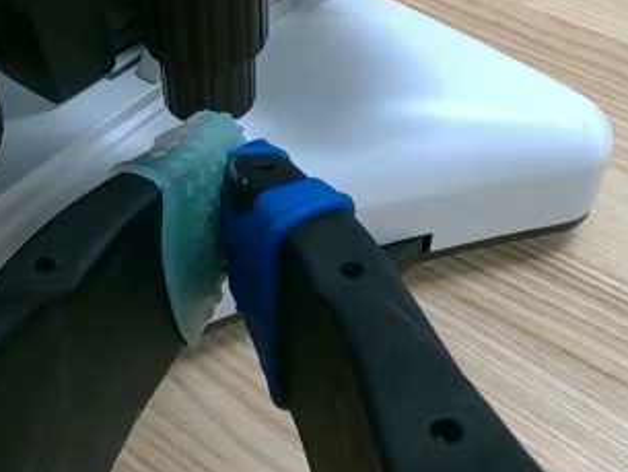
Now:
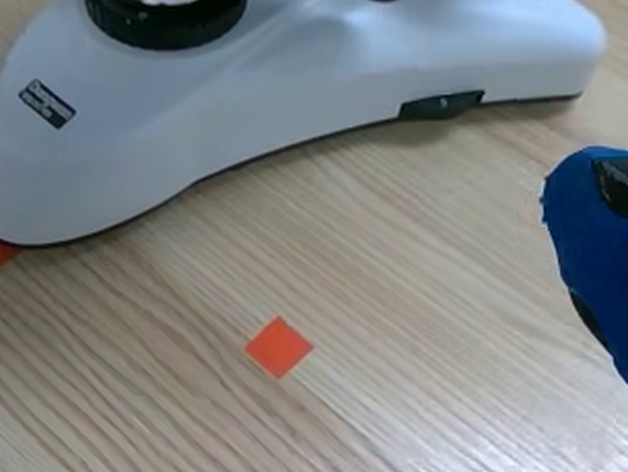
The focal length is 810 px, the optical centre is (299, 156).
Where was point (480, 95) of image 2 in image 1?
[427, 242]
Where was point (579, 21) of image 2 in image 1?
[568, 110]
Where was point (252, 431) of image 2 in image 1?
out of view
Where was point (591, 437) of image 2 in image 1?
out of view
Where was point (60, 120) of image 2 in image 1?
out of view
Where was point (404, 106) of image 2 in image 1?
hidden
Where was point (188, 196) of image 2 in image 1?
out of view
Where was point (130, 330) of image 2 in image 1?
out of view
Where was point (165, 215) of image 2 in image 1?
out of view
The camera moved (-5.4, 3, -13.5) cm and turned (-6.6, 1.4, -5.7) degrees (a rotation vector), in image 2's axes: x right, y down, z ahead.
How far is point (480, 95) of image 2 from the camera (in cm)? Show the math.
Same point in image 1: (427, 242)
Lens distortion: small
With the camera's turn undone = (427, 242) rotated by (6.6, -1.4, 5.7) degrees = (402, 160)
Shift in x = 402 - 480 = -78 px
Pixels from centre = 402 - 299 = 103 px
Depth = (focal length * move right - pixels from centre * move ahead) / shift = (810 * (-5.4) - 103 * (-13.5)) / (-78) = (-4374 - (-1390.5)) / (-78) = -2983.5 / (-78) = 38.2 cm
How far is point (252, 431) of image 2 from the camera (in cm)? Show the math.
Same point in image 1: out of view, so can't triangulate
Depth ≈ 29.3 cm
